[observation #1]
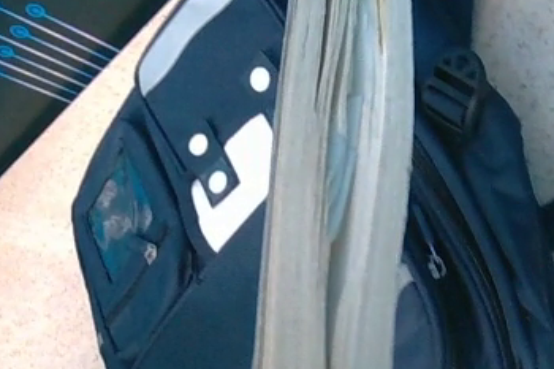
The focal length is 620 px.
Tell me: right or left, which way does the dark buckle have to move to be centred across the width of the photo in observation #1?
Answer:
Left.
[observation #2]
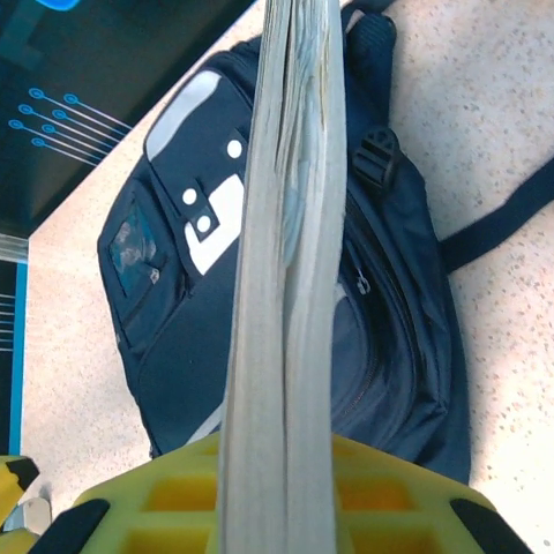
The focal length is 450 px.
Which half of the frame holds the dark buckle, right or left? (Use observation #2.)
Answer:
Right.
